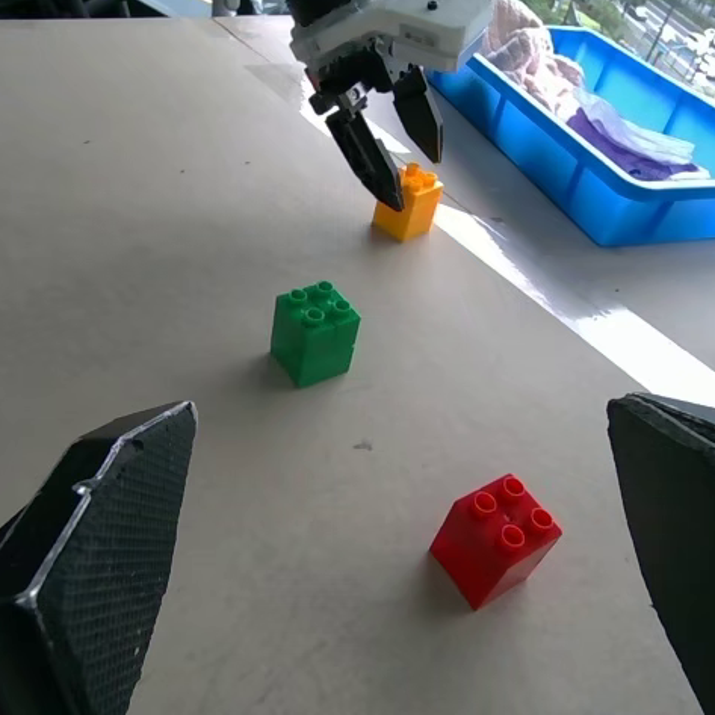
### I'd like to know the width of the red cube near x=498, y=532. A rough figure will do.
4cm.

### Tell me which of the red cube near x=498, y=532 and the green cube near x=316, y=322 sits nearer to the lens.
The red cube.

